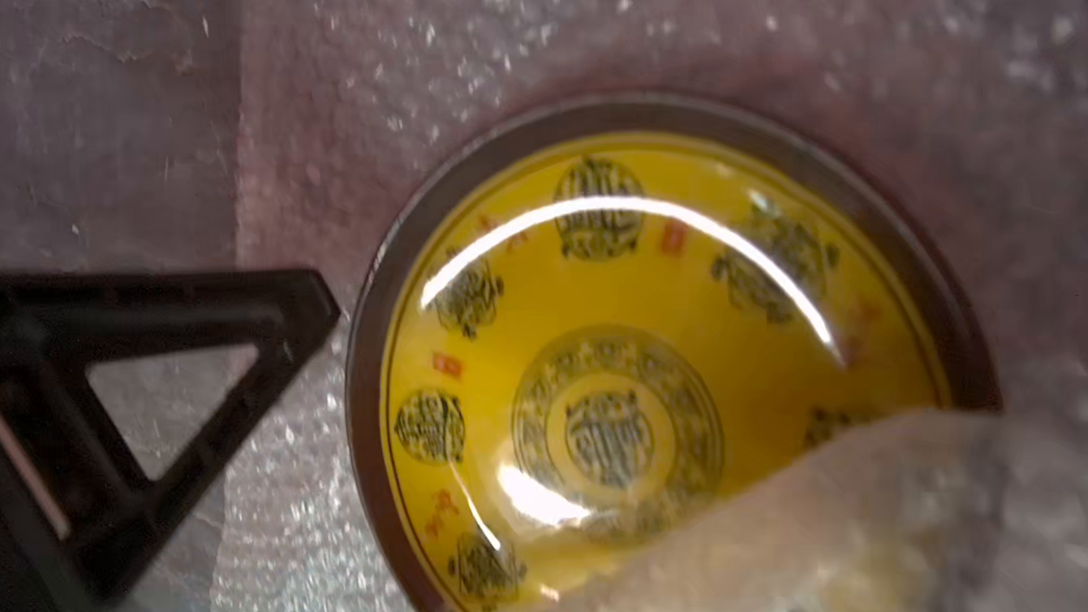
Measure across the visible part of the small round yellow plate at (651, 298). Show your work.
Actual span ≈ 15.2 cm
Edges: (352, 439), (890, 206)
Span in pixels = √((890 − 352)² + (439 − 206)²) = 586 px
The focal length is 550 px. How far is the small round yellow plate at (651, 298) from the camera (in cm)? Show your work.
Depth = focal length × actual span ÷ span in pixels = 550 × 15.2 ÷ 586 = 14.3 cm
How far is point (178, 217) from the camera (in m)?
0.236
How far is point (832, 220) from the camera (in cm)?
11.2
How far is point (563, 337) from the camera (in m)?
0.149
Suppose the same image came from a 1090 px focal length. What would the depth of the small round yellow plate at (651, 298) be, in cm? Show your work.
Depth = focal length × actual span ÷ span in pixels = 1090 × 15.2 ÷ 586 = 28.3 cm
